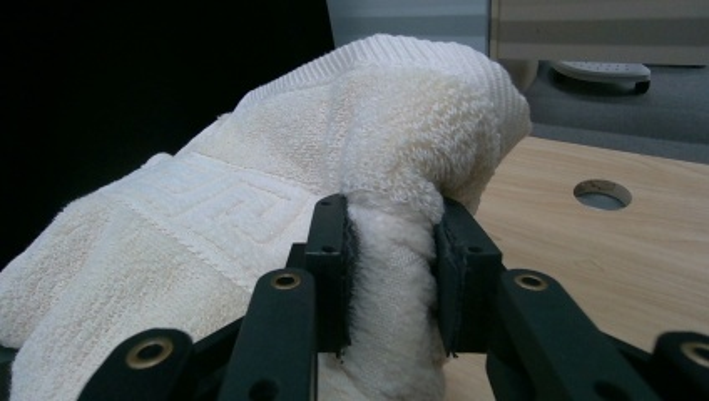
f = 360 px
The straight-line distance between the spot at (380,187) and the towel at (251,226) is 1.5in.
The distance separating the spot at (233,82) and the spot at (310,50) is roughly 14.4in.
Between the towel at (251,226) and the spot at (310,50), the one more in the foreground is the towel at (251,226).
